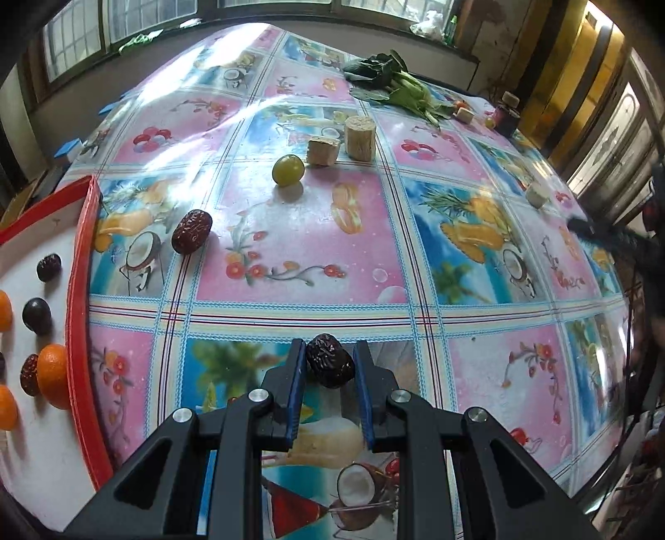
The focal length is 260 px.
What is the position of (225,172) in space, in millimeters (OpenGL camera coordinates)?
(-88, 91, -189)

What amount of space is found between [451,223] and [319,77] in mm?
331

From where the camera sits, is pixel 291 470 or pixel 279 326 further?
pixel 279 326

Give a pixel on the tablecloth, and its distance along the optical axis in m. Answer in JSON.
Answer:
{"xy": [291, 249], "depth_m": 0.158}

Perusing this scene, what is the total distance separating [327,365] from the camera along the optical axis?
11.1 centimetres

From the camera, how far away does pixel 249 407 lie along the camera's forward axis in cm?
7.1

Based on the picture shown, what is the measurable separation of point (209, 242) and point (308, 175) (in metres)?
0.10

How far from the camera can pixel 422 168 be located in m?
0.22

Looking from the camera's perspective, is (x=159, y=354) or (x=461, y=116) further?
(x=461, y=116)

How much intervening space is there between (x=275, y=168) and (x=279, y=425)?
0.546 feet

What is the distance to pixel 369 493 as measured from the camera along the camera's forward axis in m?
0.09

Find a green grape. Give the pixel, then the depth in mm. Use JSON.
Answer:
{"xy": [288, 170], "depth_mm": 173}

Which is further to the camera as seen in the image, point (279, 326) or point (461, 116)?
point (461, 116)

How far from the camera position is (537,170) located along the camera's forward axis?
31.2 cm

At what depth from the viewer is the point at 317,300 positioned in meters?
0.14

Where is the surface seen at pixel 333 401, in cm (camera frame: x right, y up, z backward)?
(0.2, -6.0, -11.8)

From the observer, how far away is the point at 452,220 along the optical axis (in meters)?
0.19

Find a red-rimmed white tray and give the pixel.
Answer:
(78, 300)

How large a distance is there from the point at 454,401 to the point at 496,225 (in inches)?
6.76

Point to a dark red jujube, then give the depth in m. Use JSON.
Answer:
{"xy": [330, 366], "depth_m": 0.110}

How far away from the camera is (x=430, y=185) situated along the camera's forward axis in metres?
0.21
